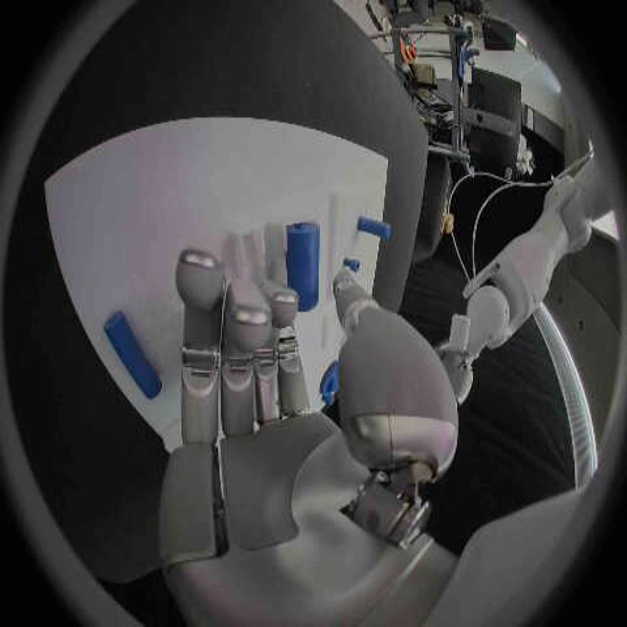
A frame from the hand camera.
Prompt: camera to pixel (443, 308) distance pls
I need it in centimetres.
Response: 147.4 cm or so.

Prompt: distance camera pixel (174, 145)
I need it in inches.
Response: Its depth is about 2.5 in.

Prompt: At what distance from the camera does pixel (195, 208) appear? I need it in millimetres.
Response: Estimated at 87 mm.

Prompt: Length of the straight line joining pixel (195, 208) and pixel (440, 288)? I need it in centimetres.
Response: Close to 236.4 cm.

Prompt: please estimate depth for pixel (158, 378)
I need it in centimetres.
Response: Depth: 8.8 cm.

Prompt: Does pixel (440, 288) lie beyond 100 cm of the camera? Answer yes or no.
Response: Yes.

